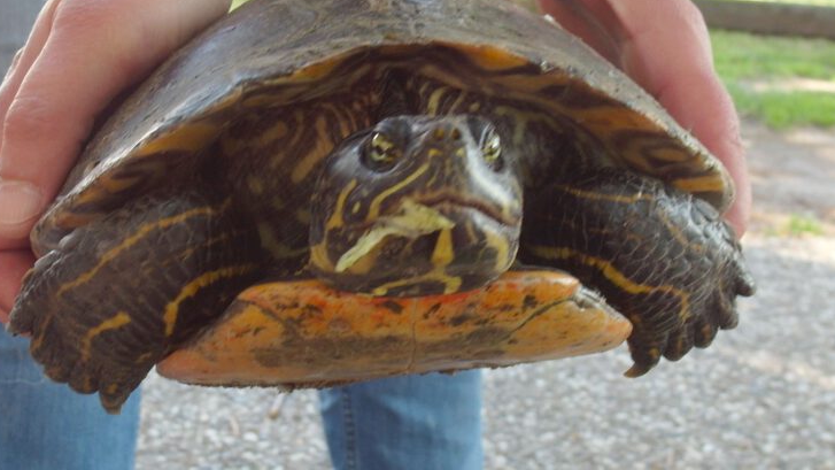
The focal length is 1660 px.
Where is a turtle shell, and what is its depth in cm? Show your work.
Position in the image: (337, 47)
Endpoints: (101, 128), (652, 99)
Apparent size = sqrt((652 - 101)^2 + (128 - 99)^2) = 552 px
Real size: about 16.7 cm
Distance from the camera = focal length * real size / apparent size = 1660 * 16.7 / 552 = 50.2 cm
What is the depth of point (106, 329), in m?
0.49
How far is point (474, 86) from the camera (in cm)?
51.4
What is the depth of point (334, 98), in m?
0.52
